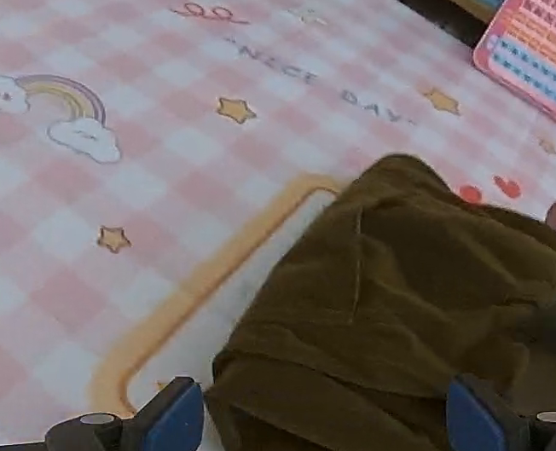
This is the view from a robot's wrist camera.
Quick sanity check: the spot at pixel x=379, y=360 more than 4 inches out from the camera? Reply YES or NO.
YES.
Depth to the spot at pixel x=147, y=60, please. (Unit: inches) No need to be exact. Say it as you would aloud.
Sixteen inches.
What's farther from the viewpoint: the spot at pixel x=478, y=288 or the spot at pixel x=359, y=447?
The spot at pixel x=478, y=288.
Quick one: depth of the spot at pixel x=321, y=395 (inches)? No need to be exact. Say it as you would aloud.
Nine inches.
